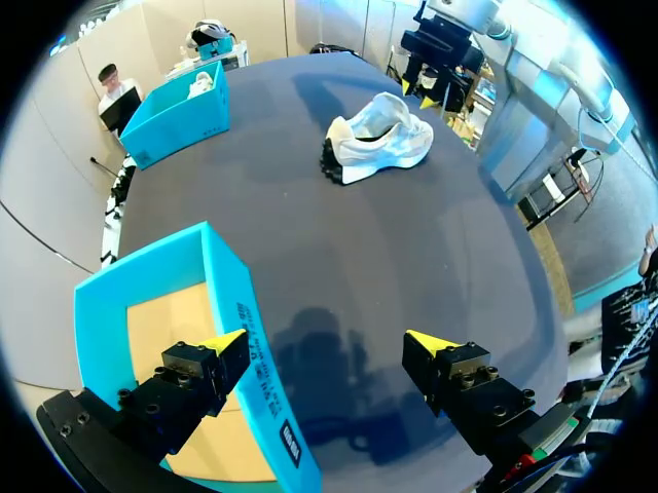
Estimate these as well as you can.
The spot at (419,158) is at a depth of 421 millimeters.
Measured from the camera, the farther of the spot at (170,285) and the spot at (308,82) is the spot at (308,82).
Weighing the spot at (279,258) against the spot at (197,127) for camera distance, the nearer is the spot at (279,258).
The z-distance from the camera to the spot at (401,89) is 615 millimeters.
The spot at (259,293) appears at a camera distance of 317 millimeters.
